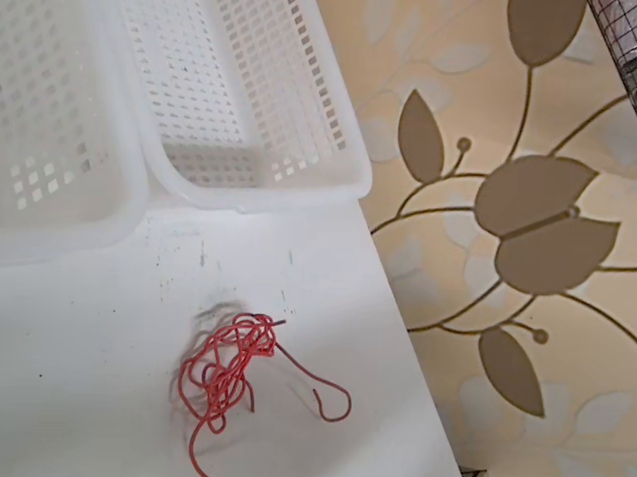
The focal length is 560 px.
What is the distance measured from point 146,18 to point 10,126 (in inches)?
7.96

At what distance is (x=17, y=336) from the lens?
1.054ft

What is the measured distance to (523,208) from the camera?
0.665m

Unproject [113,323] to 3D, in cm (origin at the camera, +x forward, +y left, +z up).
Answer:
(37.6, 14.5, -5.6)

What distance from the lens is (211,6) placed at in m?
0.566

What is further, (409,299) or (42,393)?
(409,299)

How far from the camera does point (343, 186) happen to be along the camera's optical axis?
468 mm

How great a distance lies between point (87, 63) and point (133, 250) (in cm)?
14.3

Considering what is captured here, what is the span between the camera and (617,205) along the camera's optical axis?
0.613 m

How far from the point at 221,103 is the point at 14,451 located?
0.345 metres

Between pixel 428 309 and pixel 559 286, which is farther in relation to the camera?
pixel 428 309

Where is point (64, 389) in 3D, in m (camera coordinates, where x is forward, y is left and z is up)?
(0.334, 0.160, -0.089)

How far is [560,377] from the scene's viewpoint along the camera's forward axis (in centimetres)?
66.8

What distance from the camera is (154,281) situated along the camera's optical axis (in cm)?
41.4

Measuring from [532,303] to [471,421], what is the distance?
170mm

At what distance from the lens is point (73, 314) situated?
0.354 meters

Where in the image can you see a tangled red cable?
(229,362)

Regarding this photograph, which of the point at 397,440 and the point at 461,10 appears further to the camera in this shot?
the point at 461,10
